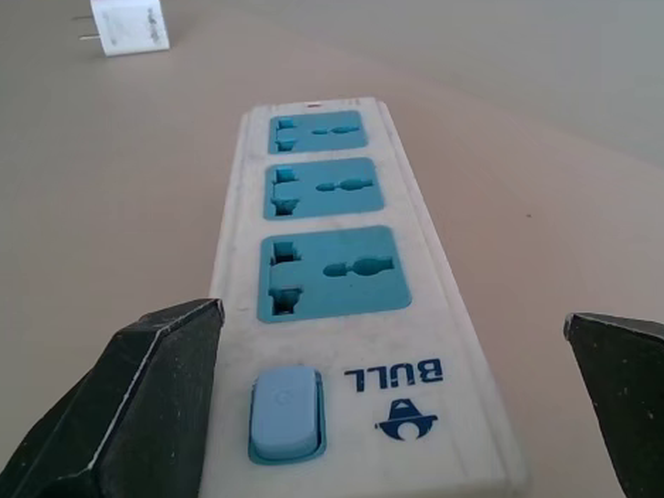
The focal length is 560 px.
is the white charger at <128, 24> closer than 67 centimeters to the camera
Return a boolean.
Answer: true
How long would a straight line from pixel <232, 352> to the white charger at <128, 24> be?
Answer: about 37.3 centimeters
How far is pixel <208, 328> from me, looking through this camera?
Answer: about 9.8 centimeters
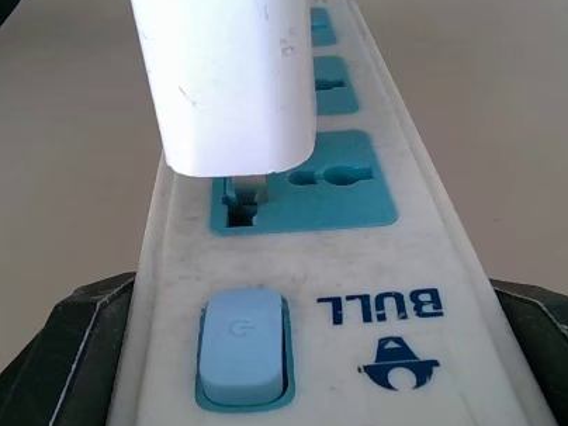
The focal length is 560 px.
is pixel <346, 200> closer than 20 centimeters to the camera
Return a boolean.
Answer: true
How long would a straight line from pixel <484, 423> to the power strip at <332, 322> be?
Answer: about 2.3 centimeters
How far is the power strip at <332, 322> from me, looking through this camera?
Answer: about 7.7 centimeters
